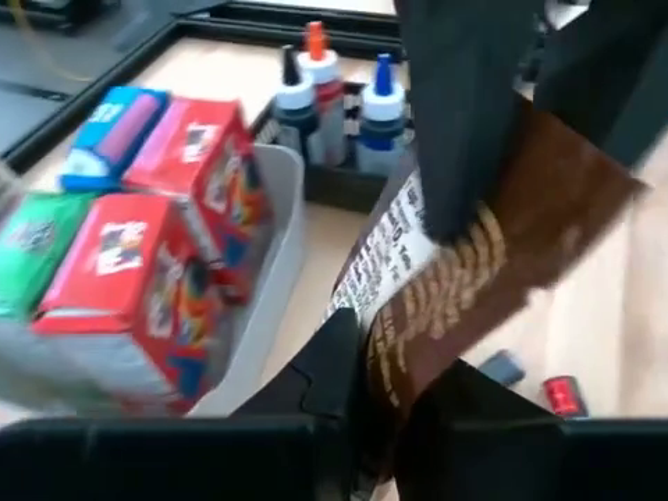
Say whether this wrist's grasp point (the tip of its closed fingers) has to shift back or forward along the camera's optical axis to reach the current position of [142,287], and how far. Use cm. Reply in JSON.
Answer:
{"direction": "forward", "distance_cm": 7.5}

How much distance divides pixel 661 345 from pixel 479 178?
0.28 metres

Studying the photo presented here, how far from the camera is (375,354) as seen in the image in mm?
86

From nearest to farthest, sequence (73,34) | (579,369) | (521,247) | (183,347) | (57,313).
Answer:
1. (521,247)
2. (57,313)
3. (183,347)
4. (579,369)
5. (73,34)

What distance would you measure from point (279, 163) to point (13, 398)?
0.20m

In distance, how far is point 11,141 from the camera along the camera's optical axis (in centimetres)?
43.1

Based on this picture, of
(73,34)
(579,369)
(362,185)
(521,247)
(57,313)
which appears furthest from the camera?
(73,34)

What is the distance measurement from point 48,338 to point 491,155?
18.4 centimetres

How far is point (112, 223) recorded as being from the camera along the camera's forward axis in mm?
199

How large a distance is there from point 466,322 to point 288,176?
0.25m

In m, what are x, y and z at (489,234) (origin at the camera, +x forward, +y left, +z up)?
(0.072, -0.025, 0.003)

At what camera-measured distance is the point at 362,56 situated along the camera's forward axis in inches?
20.17

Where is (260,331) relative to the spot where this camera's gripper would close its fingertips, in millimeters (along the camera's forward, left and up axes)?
(158, 51, -28)

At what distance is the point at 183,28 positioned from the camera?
0.58 meters

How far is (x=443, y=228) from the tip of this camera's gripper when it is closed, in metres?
0.04

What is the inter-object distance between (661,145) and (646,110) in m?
0.39

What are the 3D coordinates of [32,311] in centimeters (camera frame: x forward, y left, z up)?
(18.0, 12.3, -2.5)

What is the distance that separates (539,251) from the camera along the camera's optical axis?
2.45 inches

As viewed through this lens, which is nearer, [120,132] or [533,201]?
[533,201]

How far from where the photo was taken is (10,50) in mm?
2400

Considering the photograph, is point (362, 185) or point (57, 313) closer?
point (57, 313)

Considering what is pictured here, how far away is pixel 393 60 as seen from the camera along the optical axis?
0.50 m

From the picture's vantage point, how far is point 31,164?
43.0cm

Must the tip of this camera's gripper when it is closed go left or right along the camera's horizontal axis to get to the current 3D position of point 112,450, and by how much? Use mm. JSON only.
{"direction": "left", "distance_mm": 25}

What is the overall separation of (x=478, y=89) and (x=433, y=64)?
12 millimetres

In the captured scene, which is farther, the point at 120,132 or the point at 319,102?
the point at 319,102

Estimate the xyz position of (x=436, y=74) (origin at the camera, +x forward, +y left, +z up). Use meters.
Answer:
(0.083, -0.019, 0.032)
